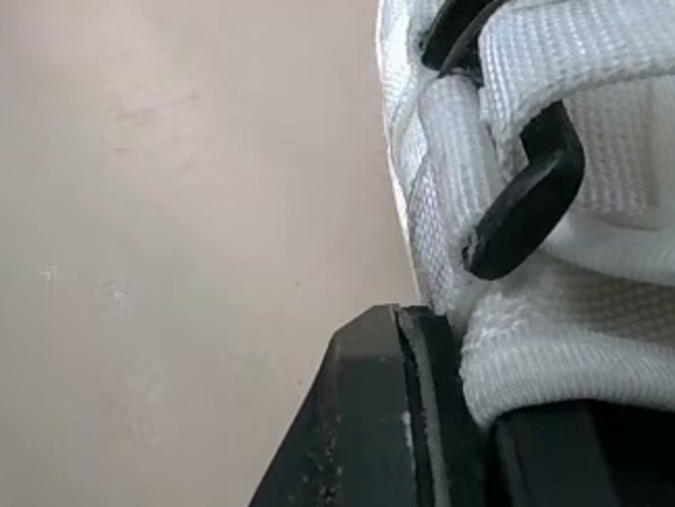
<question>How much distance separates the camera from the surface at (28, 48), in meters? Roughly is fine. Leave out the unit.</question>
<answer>0.19</answer>
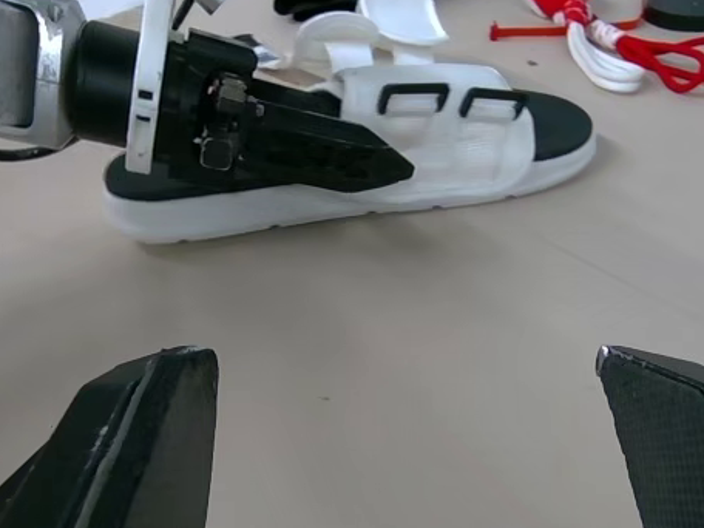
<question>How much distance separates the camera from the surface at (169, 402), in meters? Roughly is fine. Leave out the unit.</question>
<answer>0.07</answer>
